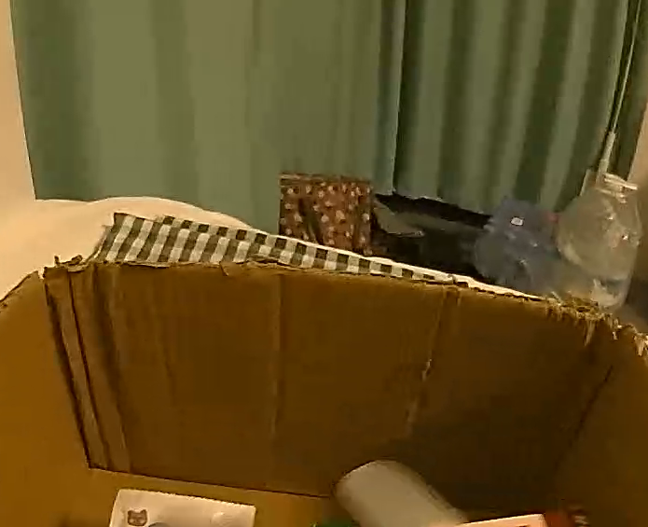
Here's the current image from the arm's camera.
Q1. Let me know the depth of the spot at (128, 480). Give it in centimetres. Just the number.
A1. 28.0

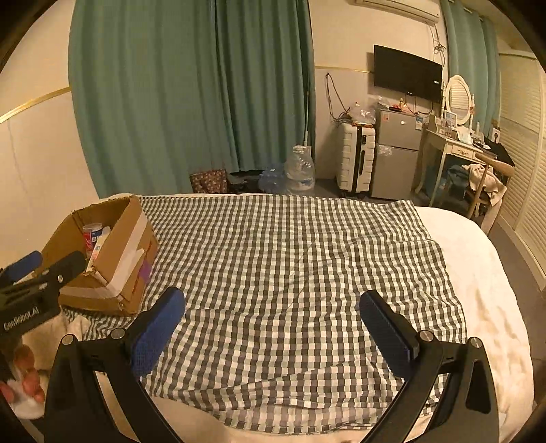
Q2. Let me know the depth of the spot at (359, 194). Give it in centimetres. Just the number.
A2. 173.2

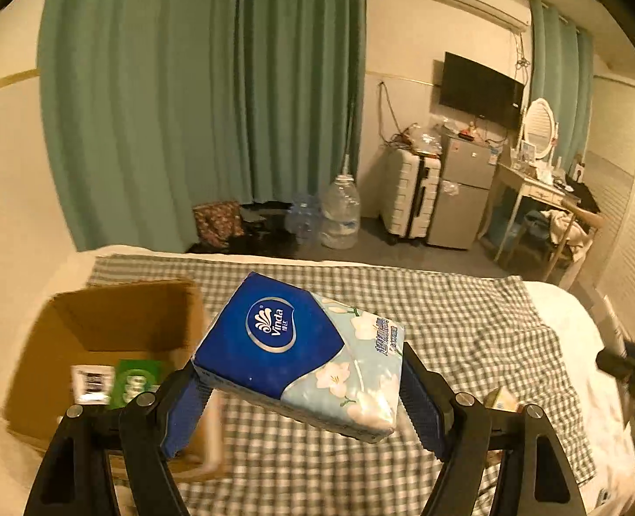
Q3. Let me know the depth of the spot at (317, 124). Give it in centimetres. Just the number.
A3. 182.5

